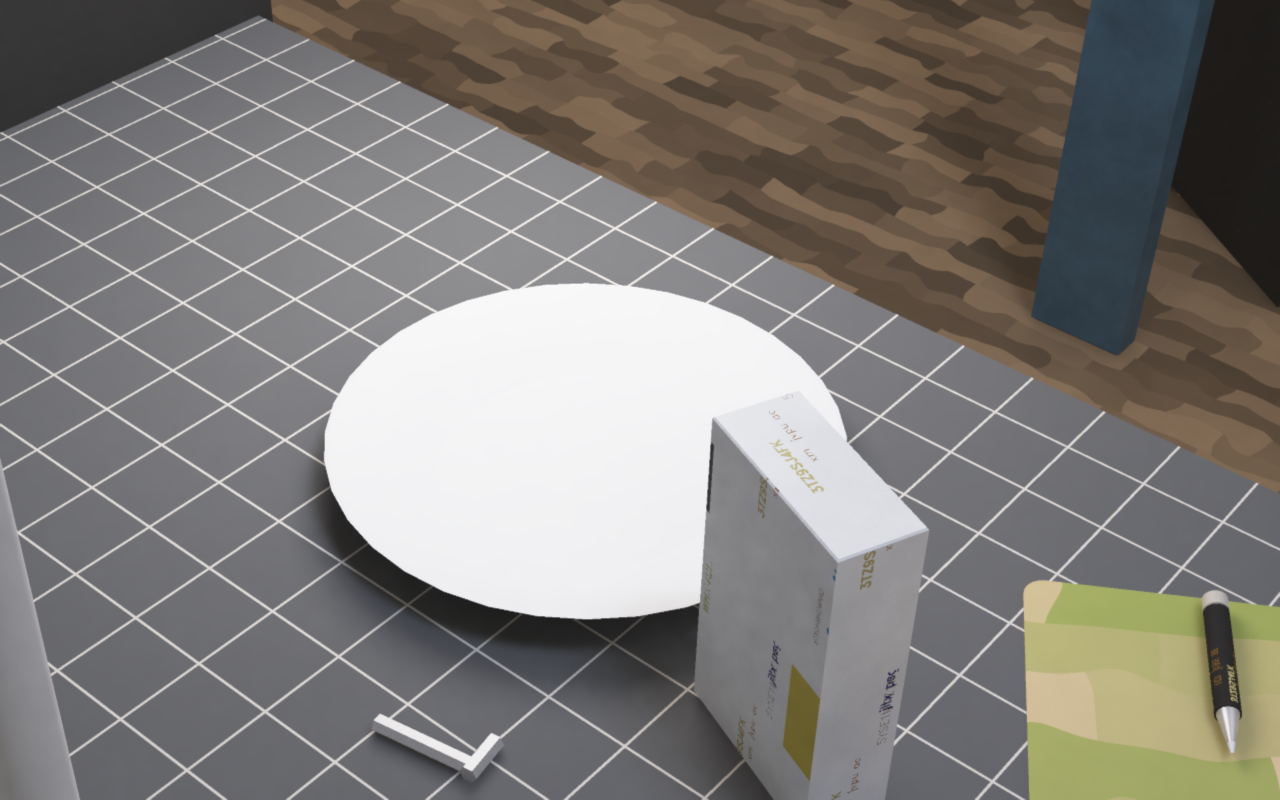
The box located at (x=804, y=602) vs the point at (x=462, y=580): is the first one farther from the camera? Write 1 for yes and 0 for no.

0

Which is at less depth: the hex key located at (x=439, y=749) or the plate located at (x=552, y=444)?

the hex key

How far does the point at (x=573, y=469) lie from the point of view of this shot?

930 mm

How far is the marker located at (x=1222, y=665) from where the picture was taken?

829 mm

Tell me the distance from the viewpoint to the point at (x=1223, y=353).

2179 mm

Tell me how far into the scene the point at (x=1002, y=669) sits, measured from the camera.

840 mm

